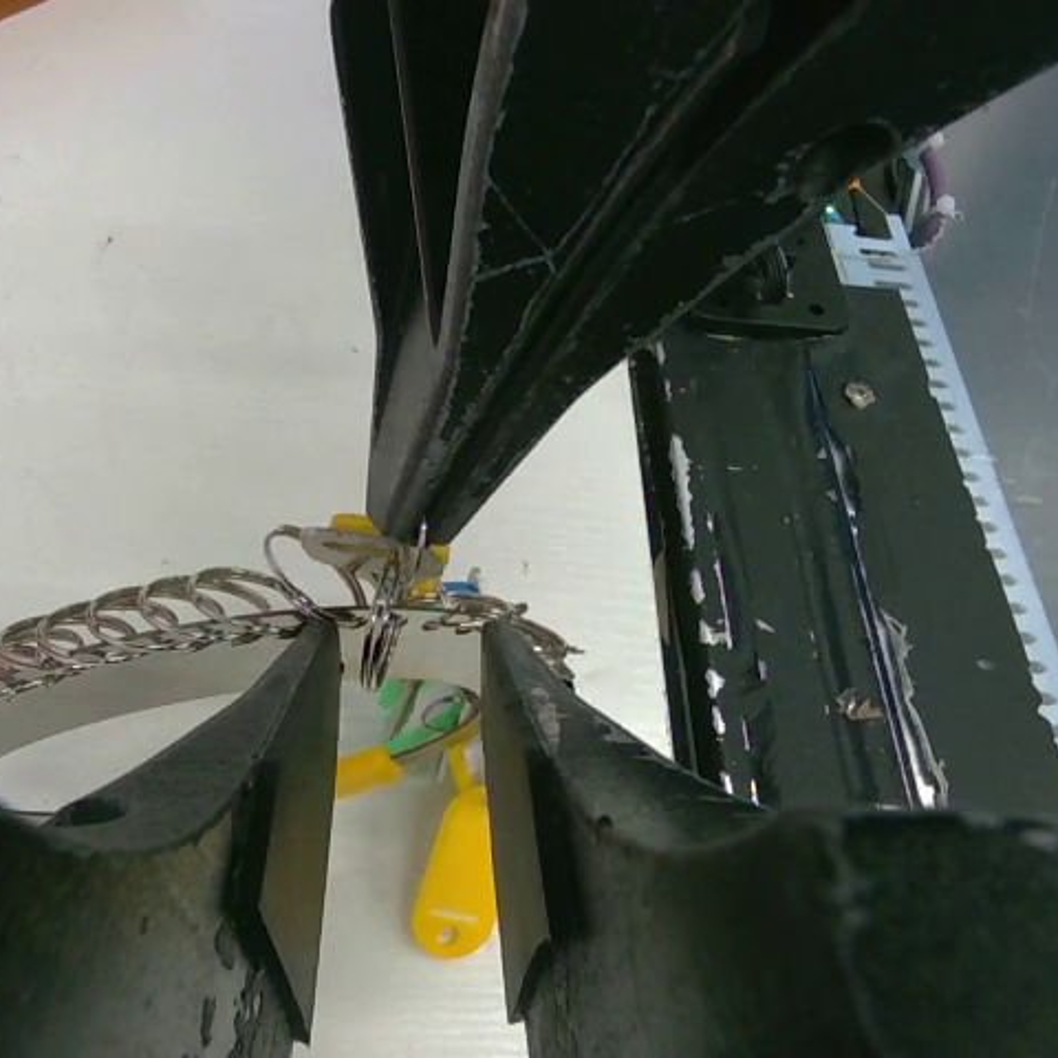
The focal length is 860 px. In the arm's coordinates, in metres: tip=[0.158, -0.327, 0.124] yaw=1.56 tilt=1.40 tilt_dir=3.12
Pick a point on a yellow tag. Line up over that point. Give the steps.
Yellow tag: at (452, 871)
Spot straight below the gripper: (407, 638)
Gap right in the image ≈ 0.017 m
Gap up in the image ≈ -0.025 m
Image right, in the arm's axes = (cos(yaw), sin(yaw)) = (cos(1.56), sin(1.56)) = (0.011, 1.000)
Image up, in the arm's axes = (-sin(yaw), cos(yaw)) = (-1.000, 0.011)
Move = gap right × image right + gap up × image up = 0.017 × (0.011, 1.000) + (-0.025) × (-1.000, 0.011) = (0.025, 0.017) m
New position = tip + move = (0.158, -0.327) + (0.025, 0.017) = (0.183, -0.310) m
Length of the move = √(0.025² + 0.017²) = 0.030 m
Lined up to begin with (within 0.02 m)? 0.030 ≥ 0.02, so no
